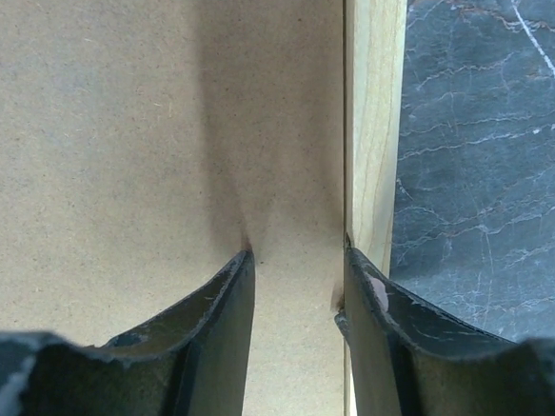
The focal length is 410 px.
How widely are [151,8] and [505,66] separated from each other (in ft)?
0.381

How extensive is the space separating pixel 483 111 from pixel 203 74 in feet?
0.327

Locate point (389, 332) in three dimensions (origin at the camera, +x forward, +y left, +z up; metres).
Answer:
(0.075, -0.021, -0.023)

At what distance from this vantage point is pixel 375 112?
5.31 inches

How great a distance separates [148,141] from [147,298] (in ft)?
0.205

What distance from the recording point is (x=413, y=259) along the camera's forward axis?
0.175 meters

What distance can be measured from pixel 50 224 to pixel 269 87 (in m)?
0.083

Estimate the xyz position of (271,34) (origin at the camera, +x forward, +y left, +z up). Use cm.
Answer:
(11.8, 0.2, 5.0)

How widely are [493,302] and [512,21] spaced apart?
13.1 cm

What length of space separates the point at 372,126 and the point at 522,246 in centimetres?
10.2

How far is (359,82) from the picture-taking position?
0.423 feet

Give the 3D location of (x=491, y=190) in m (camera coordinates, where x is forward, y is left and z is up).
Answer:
(0.163, -0.088, 0.007)

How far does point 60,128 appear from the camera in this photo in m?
0.123

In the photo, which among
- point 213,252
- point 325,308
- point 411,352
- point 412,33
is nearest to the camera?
point 411,352

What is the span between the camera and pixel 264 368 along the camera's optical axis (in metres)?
0.183

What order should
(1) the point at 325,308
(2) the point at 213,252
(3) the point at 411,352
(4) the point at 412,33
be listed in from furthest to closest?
(1) the point at 325,308, (2) the point at 213,252, (4) the point at 412,33, (3) the point at 411,352

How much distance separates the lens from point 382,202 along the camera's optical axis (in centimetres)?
15.2

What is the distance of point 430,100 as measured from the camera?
0.461ft

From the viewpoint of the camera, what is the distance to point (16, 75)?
114mm

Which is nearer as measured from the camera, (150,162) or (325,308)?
(150,162)

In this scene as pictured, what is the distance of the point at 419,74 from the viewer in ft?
0.444

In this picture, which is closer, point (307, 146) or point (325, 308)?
point (307, 146)
